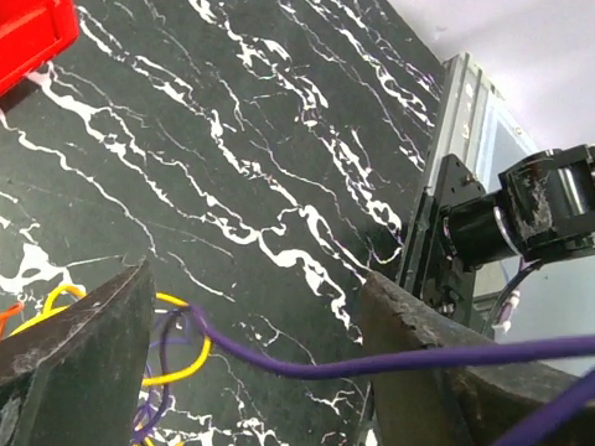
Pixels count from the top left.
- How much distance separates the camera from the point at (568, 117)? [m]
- 0.722 m
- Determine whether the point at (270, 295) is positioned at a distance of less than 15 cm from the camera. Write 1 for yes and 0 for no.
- 0
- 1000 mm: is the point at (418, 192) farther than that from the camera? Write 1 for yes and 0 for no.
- 0
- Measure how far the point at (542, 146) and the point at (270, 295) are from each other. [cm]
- 56.4 cm
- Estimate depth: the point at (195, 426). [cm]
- 29.5 cm
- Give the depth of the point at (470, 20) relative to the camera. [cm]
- 66.1 cm
